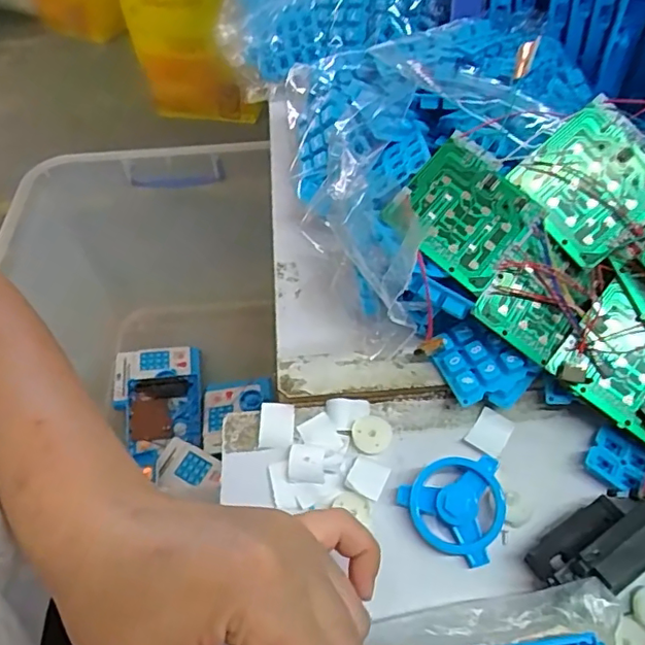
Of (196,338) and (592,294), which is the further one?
(196,338)

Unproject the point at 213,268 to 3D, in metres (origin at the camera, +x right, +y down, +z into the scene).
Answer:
(-0.231, -0.115, 1.238)

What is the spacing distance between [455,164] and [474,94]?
74mm

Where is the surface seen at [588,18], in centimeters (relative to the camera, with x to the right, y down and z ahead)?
(21.4, -24.5, 46.9)

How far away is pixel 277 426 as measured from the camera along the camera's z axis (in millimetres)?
350

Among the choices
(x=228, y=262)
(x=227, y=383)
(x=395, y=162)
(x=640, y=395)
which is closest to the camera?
(x=640, y=395)

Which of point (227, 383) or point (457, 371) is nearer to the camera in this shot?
point (457, 371)

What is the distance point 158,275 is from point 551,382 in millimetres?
1038

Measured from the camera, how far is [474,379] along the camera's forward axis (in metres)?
0.335

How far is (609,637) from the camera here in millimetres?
253

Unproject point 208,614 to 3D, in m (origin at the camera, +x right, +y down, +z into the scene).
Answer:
(-0.036, 0.092, 0.184)

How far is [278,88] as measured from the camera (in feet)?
1.756

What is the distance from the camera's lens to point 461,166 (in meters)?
0.341

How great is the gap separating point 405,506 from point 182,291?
101.3cm

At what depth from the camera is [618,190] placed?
13.15 inches

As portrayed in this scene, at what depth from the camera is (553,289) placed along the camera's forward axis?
0.333m

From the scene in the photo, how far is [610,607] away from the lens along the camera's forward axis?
0.257 m

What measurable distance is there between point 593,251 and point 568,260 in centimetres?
1.4

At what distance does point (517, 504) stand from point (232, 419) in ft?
0.558

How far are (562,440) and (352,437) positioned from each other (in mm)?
122

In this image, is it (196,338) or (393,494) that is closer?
(393,494)

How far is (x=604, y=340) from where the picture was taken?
32.6 cm

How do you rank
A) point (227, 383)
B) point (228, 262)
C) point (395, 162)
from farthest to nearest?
point (228, 262)
point (227, 383)
point (395, 162)
